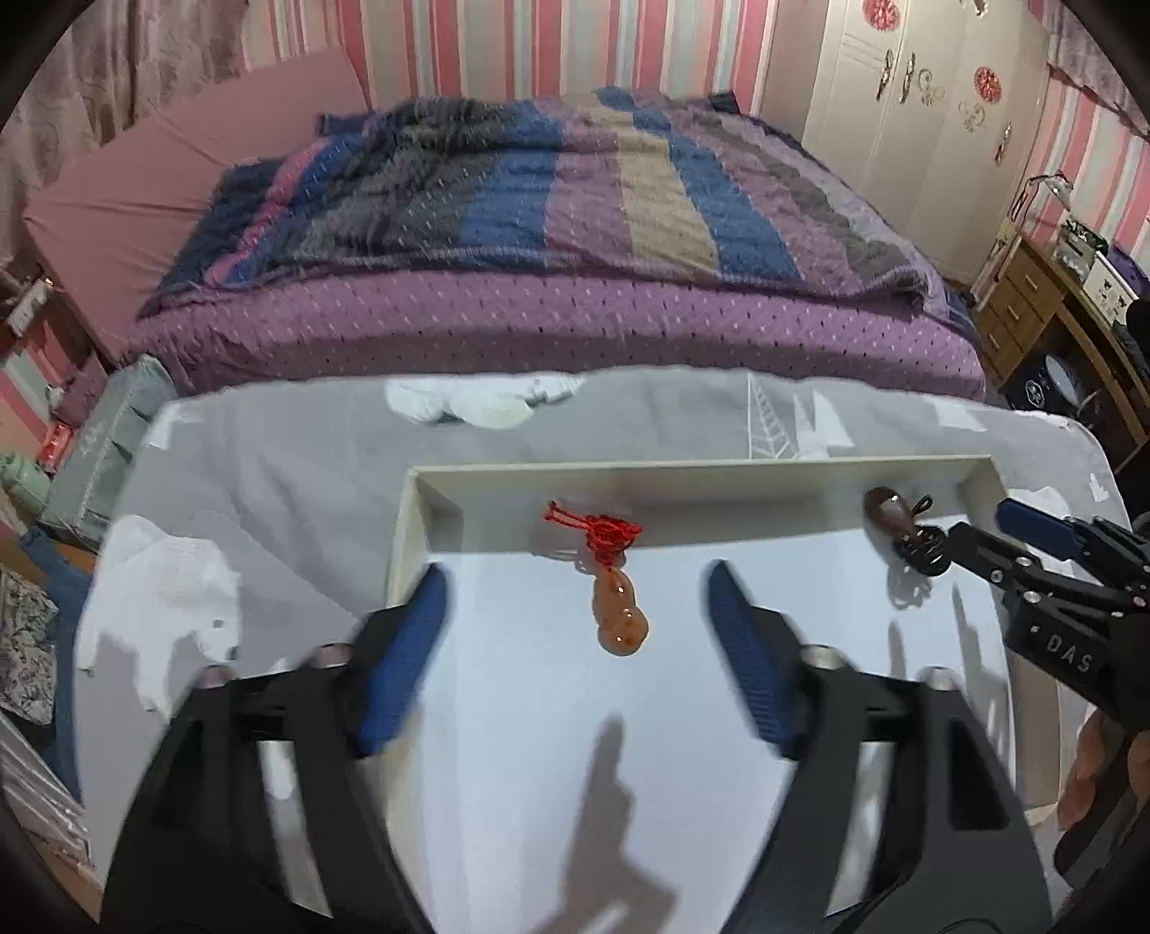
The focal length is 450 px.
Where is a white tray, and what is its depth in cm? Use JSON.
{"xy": [425, 504], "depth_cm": 17.3}
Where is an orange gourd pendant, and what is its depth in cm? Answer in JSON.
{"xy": [622, 623], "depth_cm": 16.2}
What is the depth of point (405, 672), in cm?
7.7
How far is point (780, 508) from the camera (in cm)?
19.3
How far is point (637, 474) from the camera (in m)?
0.171
